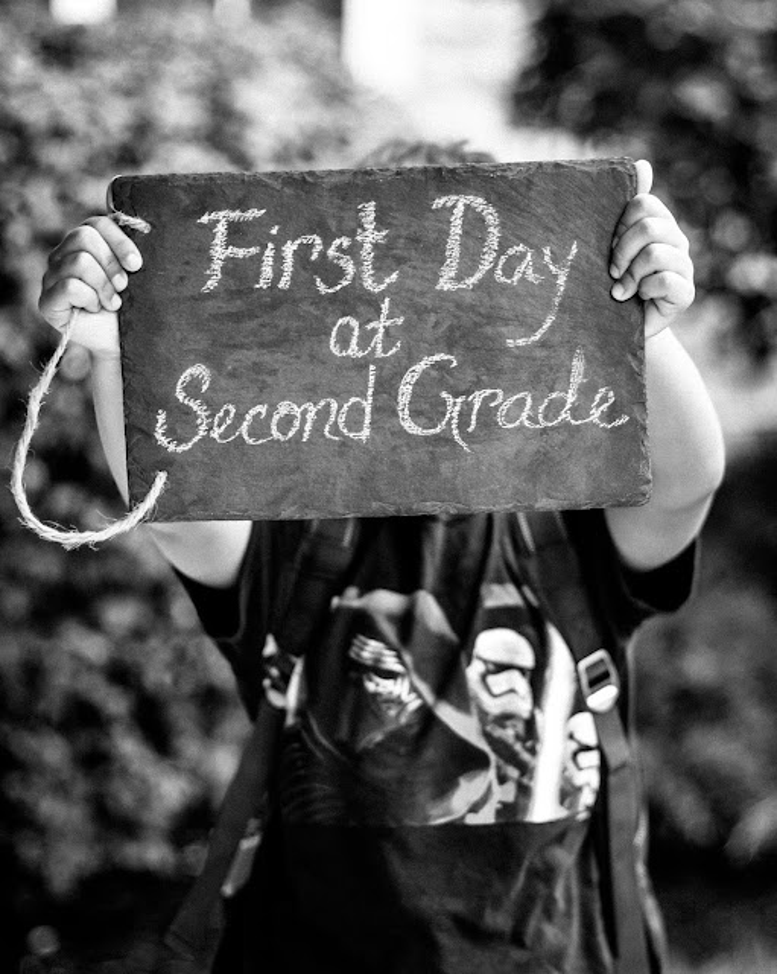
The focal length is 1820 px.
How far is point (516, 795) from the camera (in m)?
1.126
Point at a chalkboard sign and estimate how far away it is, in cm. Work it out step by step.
Position in the image: (380, 343)
Opposite edges: (125, 343), (640, 343)
Apparent size = 640 - 125 = 515 px
Actual size ≈ 30.1 cm
Depth = focal length · actual size / apparent size = 1820 · 30.1 / 515 = 106.4 cm
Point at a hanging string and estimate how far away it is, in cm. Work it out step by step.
Position in the image: (20, 464)
Opposite edges: (72, 312), (90, 544)
Apparent size = √((90 - 72)² + (544 - 312)²) = 233 px
Actual size ≈ 13.2 cm
Depth = focal length · actual size / apparent size = 1820 · 13.2 / 233 = 103.1 cm
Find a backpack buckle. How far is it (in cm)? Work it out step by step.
Position in the image: (599, 682)
Opposite edges: (596, 650), (602, 712)
Apparent size = √((602 - 596)² + (712 - 650)²) = 62 px
Actual size ≈ 3.9 cm
Depth = focal length · actual size / apparent size = 1820 · 3.9 / 62 = 114.5 cm
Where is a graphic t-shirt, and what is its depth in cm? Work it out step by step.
Position in the image: (432, 758)
Opposite edges: (409, 973), (459, 521)
Apparent size = √((459 - 409)² + (973 - 521)²) = 455 px
Actual size ≈ 28.3 cm
Depth = focal length · actual size / apparent size = 1820 · 28.3 / 455 = 113.2 cm
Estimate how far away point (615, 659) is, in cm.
115.9
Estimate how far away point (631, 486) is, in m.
1.065
